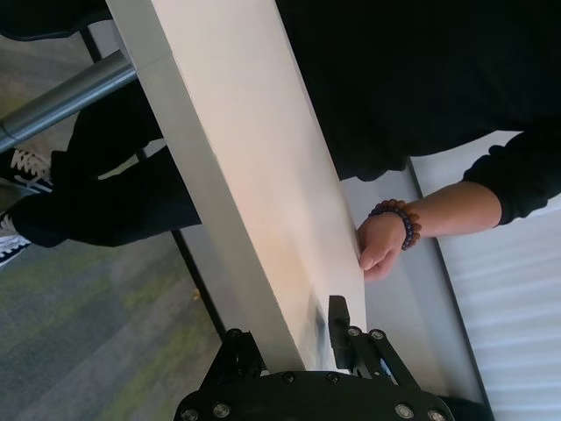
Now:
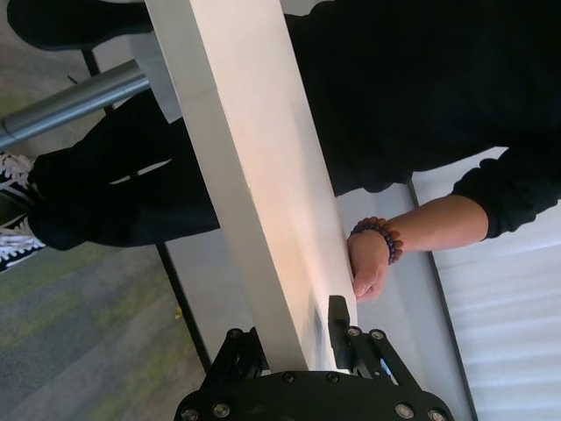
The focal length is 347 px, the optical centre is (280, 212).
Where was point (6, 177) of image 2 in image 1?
[32, 175]
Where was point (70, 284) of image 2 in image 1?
[98, 271]
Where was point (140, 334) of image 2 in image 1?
[163, 314]
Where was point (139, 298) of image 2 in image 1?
[160, 282]
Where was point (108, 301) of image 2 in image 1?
[132, 285]
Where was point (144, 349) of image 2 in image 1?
[168, 328]
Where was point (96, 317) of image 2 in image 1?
[123, 299]
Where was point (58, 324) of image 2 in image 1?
[91, 306]
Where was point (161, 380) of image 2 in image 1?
[185, 355]
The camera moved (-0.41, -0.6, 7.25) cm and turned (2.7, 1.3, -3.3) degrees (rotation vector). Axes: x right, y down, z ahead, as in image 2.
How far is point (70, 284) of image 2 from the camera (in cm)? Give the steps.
Same point in image 1: (98, 271)
Lens distortion: small
Corrected for the turn = (98, 271) rotated by (-2.7, -1.3, 3.3) degrees = (83, 278)
Disparity in x = 83 - 70 = 13 px
Pixels from centre = 83 - 280 = -197 px
Depth = (focal length · move right - pixels from centre · move ahead) / disparity = (347 · (-0.41) - (-197) · 7.25) / 13 = (-142.27 - (-1428.25)) / 13 = 1285.98 / 13 = 98.9 cm
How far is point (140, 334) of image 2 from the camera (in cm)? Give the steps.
Same point in image 1: (163, 314)
Lens distortion: small
Corrected for the turn = (163, 314) rotated by (-2.7, -1.3, 3.3) degrees = (146, 326)
Disparity in y = 326 - 334 = -8 px, too small to triangulate
Depth by eye ≈ 119.3 cm
